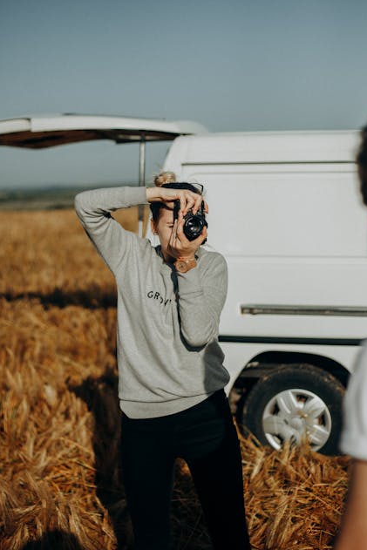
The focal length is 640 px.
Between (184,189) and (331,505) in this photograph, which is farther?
(331,505)

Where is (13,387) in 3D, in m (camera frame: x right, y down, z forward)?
(-1.46, 0.96, 5.50)

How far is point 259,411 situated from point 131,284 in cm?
235

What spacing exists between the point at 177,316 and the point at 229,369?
2.01m

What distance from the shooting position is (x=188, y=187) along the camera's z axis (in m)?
2.57

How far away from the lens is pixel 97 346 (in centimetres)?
702

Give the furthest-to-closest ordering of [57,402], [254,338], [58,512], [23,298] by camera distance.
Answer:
1. [23,298]
2. [57,402]
3. [254,338]
4. [58,512]

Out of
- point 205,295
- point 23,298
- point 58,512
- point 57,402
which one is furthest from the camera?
point 23,298

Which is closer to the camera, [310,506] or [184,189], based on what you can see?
[184,189]

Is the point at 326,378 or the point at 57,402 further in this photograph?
the point at 57,402

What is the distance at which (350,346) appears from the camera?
4262mm

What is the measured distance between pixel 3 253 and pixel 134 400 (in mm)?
16405

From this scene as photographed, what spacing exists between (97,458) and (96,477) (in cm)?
18

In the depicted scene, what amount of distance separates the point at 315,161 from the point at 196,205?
79.6 inches

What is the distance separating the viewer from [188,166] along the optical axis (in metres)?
4.34

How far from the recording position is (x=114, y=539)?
3571mm

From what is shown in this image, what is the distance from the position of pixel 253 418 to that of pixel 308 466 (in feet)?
1.88

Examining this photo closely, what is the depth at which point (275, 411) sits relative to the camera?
14.9 feet

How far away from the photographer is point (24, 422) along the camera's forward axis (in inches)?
197

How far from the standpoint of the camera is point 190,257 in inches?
92.8

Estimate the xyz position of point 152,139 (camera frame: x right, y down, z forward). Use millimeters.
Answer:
(-270, -1196, 5614)

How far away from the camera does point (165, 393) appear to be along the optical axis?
2.39 m

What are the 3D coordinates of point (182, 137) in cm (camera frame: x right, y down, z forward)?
(-1, -96, 441)
